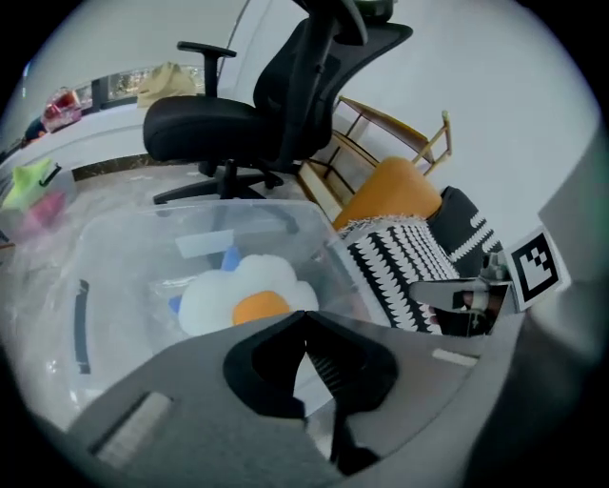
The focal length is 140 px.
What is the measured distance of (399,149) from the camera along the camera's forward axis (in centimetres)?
73.0

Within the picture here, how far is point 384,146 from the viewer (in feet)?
2.61

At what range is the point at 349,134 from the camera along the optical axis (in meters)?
0.96

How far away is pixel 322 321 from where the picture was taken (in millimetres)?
86

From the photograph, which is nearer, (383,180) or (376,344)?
(376,344)

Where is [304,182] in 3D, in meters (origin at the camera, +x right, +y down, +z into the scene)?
(0.004, -0.495, 1.143)

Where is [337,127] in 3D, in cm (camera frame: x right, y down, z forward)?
(25.3, -88.9, 93.0)

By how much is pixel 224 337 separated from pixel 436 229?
2.760 feet

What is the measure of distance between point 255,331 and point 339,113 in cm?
130.0

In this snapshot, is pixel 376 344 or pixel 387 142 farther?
pixel 387 142

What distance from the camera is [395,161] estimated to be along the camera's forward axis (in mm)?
306

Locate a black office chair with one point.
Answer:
[277,106]

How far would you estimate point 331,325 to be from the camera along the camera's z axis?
80mm

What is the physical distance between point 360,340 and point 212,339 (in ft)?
0.24

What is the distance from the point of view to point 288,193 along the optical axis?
1.00 metres

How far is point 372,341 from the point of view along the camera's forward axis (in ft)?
0.19

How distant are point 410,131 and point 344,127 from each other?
0.68 meters

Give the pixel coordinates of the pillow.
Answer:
[248,298]
